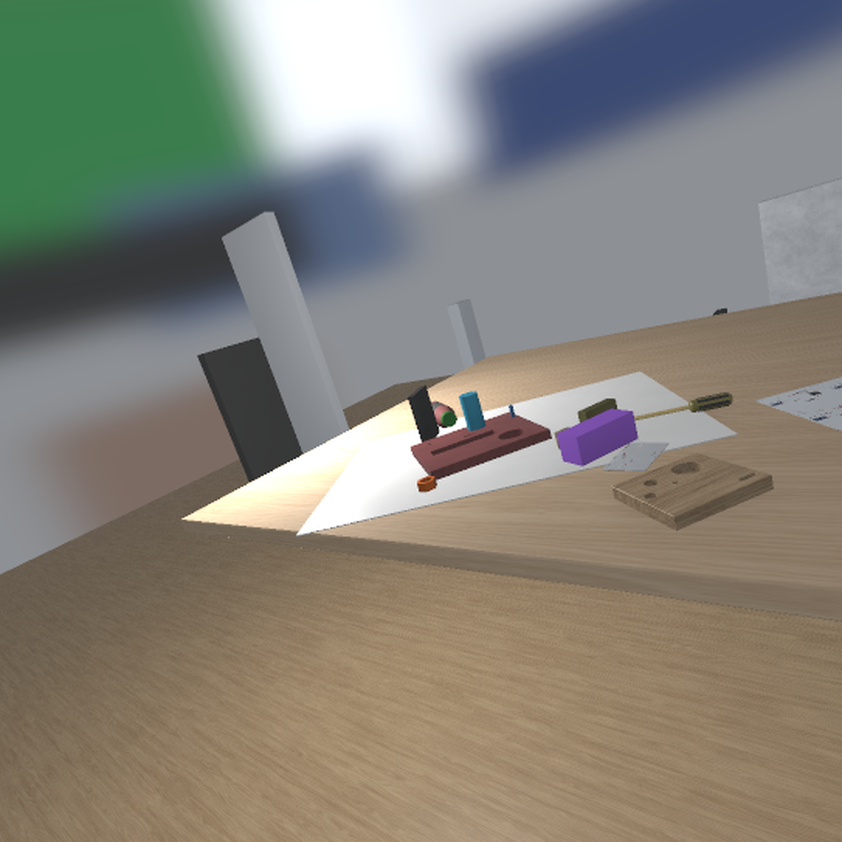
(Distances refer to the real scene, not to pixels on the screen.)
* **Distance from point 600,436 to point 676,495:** 7 inches
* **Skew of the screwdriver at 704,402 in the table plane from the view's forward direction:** 73°
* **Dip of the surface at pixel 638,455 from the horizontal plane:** 0°
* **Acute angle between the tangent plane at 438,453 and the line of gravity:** 88°
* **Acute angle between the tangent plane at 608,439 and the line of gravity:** 0°
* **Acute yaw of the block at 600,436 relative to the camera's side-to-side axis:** 24°
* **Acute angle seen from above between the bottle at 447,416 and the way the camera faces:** 10°
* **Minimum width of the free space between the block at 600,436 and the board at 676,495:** 4 inches
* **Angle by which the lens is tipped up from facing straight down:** 77°
